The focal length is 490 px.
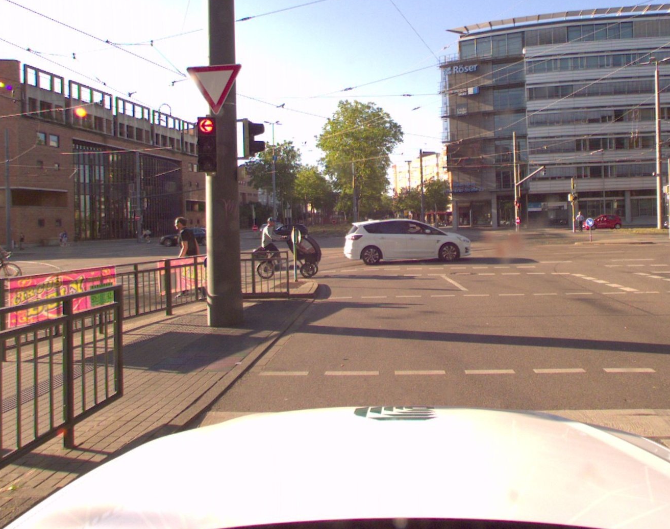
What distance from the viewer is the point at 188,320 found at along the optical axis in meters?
8.40

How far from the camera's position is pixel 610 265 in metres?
14.6

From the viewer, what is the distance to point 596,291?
9892 mm

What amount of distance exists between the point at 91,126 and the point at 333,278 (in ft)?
211

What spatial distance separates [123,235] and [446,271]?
209ft

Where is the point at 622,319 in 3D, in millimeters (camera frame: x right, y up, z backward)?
(4344, -831, -7103)

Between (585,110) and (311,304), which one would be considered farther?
(585,110)

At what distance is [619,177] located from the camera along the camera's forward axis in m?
54.2

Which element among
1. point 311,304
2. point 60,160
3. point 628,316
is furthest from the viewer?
point 60,160

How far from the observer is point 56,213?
2438 inches

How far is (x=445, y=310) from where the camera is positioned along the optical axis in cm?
839

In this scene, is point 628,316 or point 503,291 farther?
point 503,291

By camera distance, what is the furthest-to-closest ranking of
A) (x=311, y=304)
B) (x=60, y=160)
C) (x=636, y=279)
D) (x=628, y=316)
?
(x=60, y=160) > (x=636, y=279) > (x=311, y=304) > (x=628, y=316)

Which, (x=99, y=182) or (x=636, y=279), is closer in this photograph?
(x=636, y=279)

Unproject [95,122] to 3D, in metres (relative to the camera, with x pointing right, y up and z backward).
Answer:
(-31.82, 19.15, -69.23)

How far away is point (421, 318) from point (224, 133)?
4.17 m

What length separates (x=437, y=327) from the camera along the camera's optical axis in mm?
7145

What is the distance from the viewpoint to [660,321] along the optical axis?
689 cm

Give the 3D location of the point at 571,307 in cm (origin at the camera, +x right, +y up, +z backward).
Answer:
(406, -74, -814)

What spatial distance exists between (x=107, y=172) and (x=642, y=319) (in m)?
70.4

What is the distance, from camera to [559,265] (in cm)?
1530

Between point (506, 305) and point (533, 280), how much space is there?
3.88 metres

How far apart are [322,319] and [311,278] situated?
6.19m
